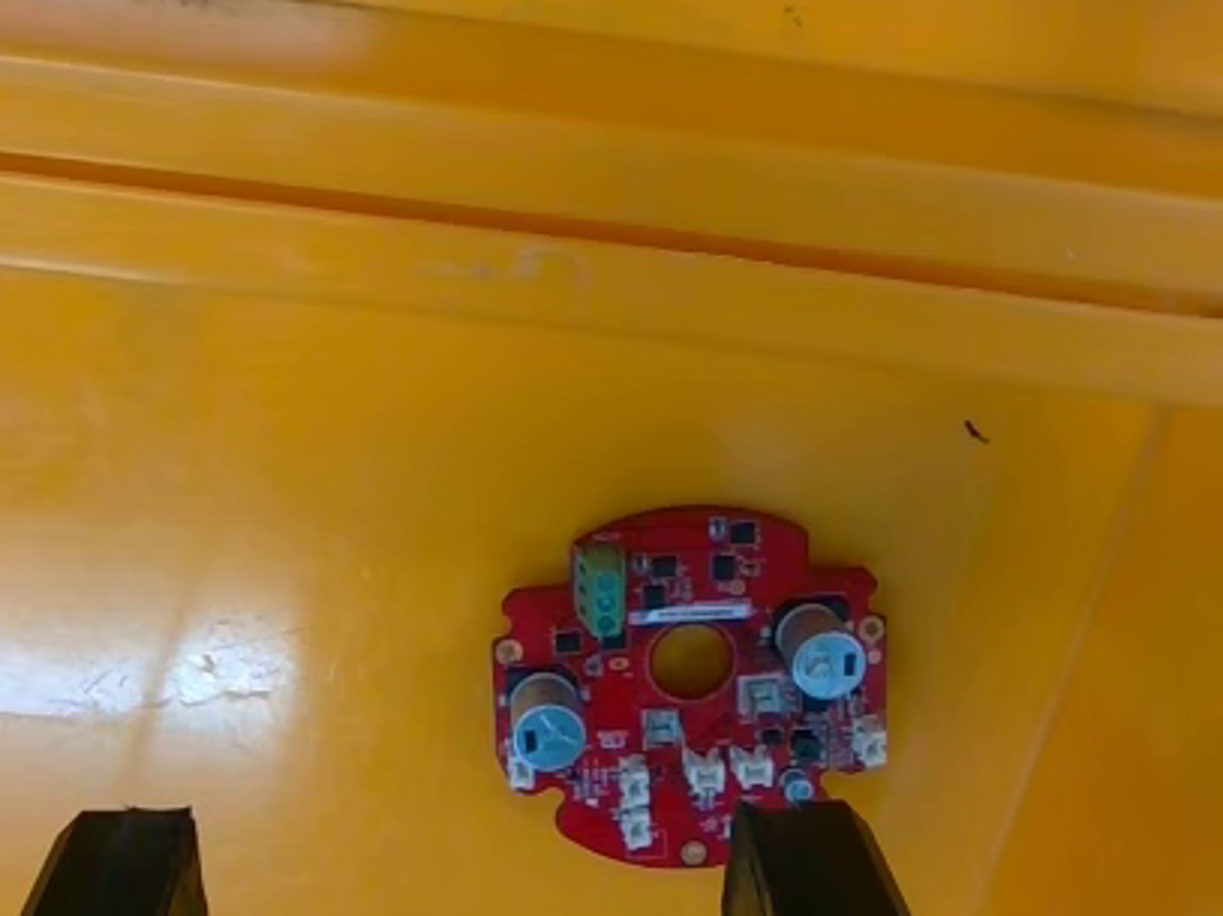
**Question:** Teleop here, how wide is the circuit board @ (692,677) so I can set the jaws (centimetres)?
**Answer:** Around 9.2 centimeters across.

**Question:** distance camera the circuit board @ (692,677)
[centimetres]
**Answer:** Roughly 28.0 centimeters.

